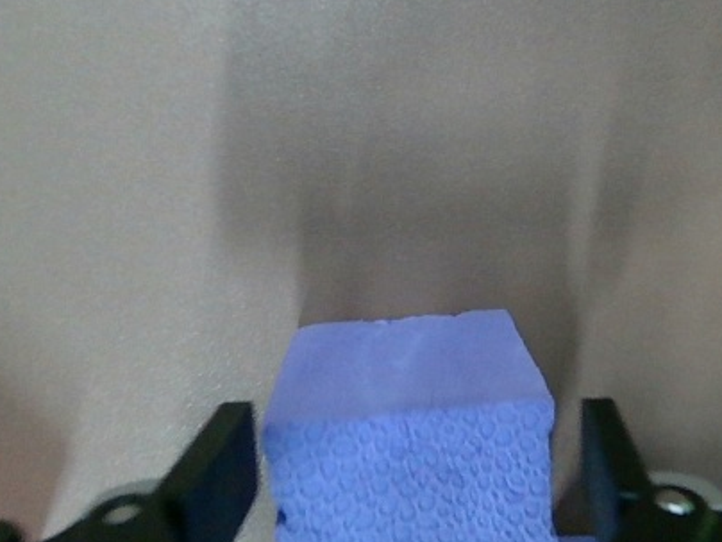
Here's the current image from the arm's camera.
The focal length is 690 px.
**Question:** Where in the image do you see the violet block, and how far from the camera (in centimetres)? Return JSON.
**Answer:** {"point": [408, 473], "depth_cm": 13.3}

